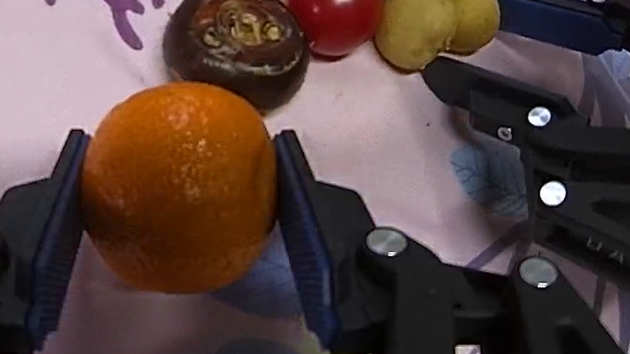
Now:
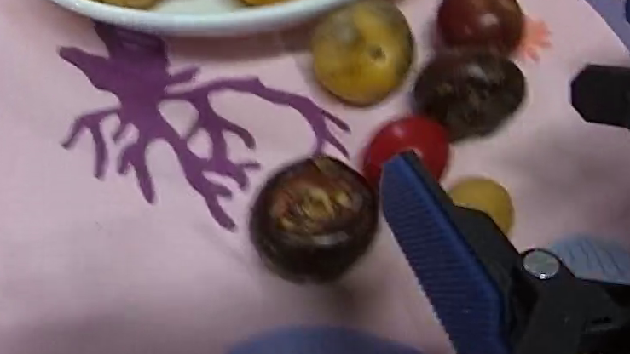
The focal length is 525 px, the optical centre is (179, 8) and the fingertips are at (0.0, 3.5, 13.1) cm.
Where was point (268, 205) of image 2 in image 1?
[189, 17]
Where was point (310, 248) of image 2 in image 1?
[231, 74]
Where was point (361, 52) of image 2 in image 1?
out of view
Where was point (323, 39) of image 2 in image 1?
out of view
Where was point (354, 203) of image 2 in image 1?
[284, 36]
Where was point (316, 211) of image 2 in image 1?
[243, 34]
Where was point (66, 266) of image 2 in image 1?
out of view
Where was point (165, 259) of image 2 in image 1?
[54, 68]
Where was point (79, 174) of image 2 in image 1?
out of view
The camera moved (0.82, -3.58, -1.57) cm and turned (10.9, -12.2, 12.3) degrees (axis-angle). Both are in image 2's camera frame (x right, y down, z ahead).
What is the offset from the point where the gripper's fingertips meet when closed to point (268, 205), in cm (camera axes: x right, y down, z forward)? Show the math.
Same point in image 1: (189, 17)
Lens distortion: too large to triangulate
Estimated depth ~ 15.5 cm
Right of the camera ~ 2.8 cm
Down from the camera ~ 6.2 cm
From the fingertips = (right, down, depth) - fingertips = (2.8, 6.2, 15.5) - (0.0, 3.5, 13.1) = (2.8, 2.7, 2.4) cm
Is that point where the fingertips would close? no
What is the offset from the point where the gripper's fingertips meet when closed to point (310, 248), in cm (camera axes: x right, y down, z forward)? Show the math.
Same point in image 1: (231, 74)
Lens distortion: too large to triangulate
Estimated depth ~ 14.1 cm
Right of the camera ~ 3.9 cm
Down from the camera ~ 7.2 cm
From the fingertips = (right, down, depth) - fingertips = (3.9, 7.2, 14.1) - (0.0, 3.5, 13.1) = (3.9, 3.7, 1.0) cm
Is that point where the fingertips would close? no
